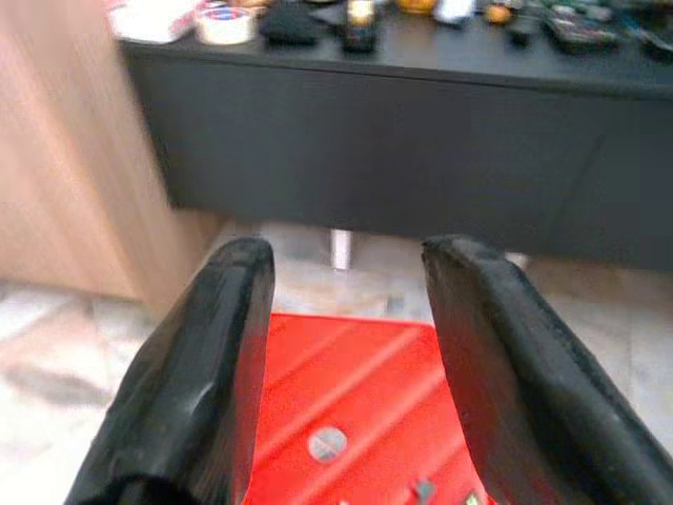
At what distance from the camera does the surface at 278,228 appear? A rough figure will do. 47 inches
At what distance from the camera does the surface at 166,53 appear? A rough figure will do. 26 inches
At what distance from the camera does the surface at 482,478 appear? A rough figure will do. 3 inches
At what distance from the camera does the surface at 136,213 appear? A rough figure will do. 31 inches
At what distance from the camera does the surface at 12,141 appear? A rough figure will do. 25 inches
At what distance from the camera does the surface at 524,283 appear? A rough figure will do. 3 inches
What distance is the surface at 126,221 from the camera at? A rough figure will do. 31 inches
